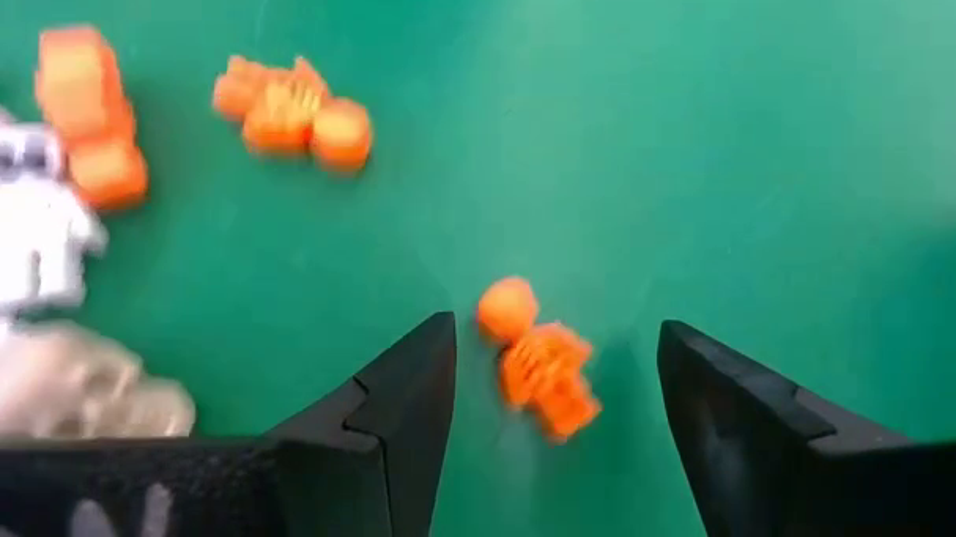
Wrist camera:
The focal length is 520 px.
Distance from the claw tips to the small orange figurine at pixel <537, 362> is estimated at 0.3 inches.
